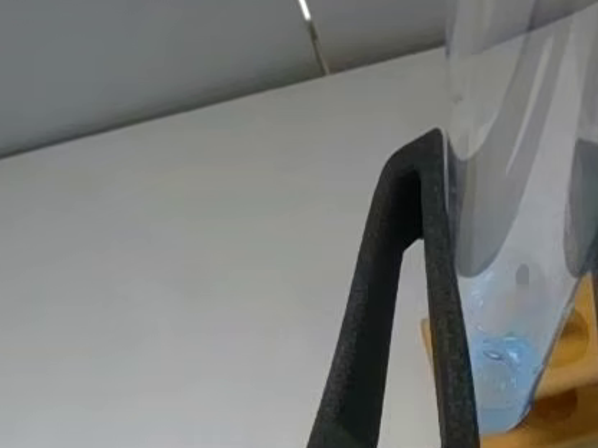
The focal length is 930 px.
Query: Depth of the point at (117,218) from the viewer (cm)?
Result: 47.9 cm
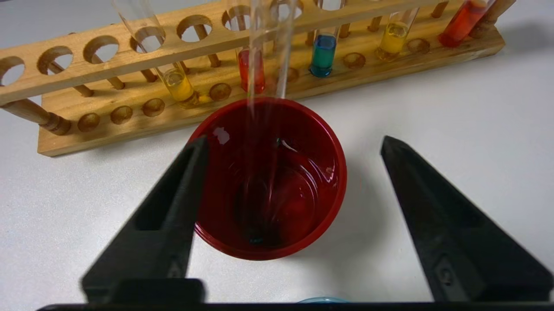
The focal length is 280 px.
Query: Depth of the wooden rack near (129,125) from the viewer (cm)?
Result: 23.6 cm
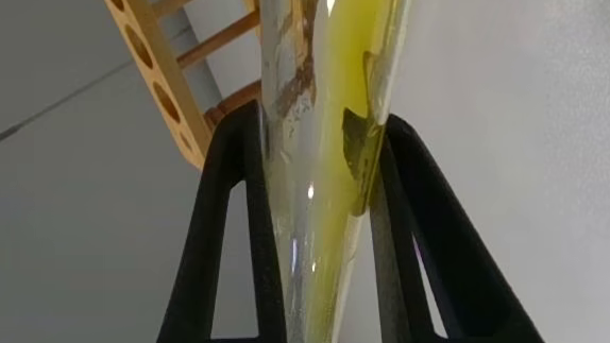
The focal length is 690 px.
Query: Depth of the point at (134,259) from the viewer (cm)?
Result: 59.1 cm
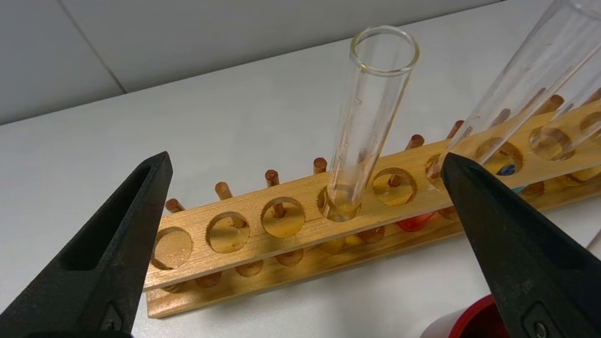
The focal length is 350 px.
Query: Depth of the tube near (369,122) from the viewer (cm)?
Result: 11.3 cm
